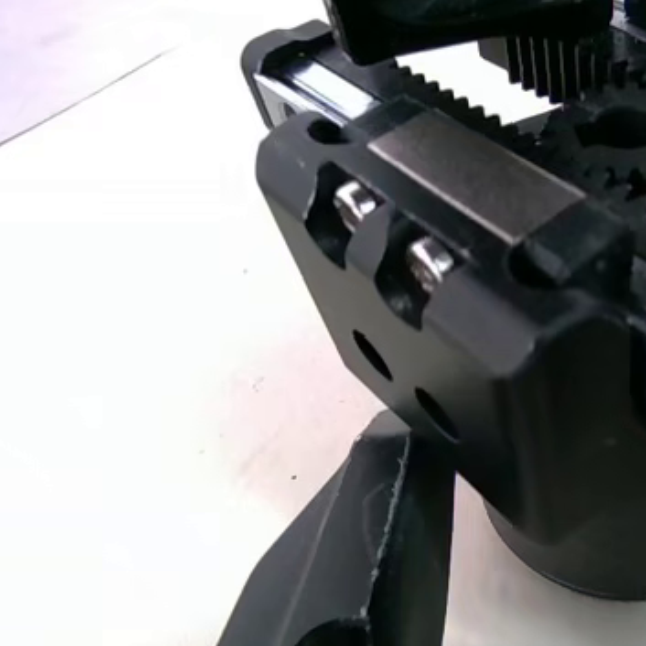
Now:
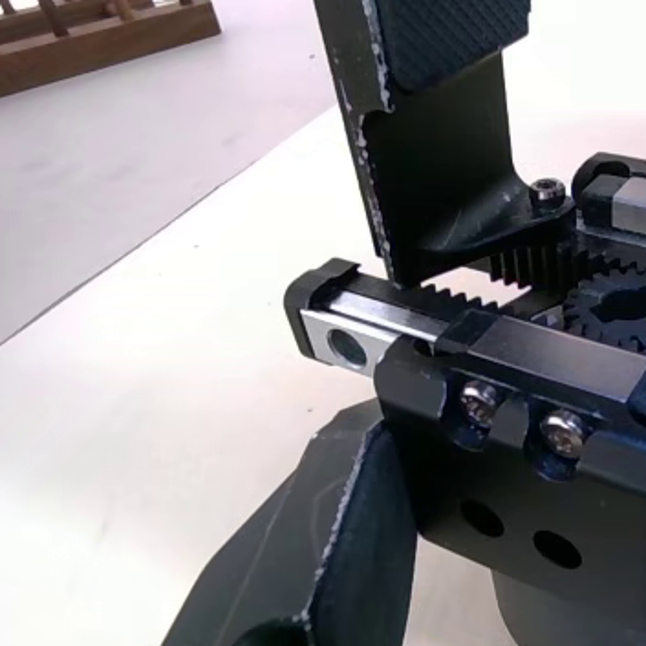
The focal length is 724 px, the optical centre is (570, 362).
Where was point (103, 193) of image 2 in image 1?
[18, 66]
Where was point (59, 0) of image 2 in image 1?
out of view
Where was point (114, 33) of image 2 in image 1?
out of view
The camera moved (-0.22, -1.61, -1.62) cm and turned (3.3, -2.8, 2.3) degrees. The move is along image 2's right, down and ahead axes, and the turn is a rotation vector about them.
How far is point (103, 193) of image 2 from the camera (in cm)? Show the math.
Same point in image 1: (18, 66)
Lens distortion: too large to triangulate
Depth ≈ 30.2 cm
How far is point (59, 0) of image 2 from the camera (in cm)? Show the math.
Same point in image 1: out of view, so can't triangulate
Depth ≈ 41.5 cm
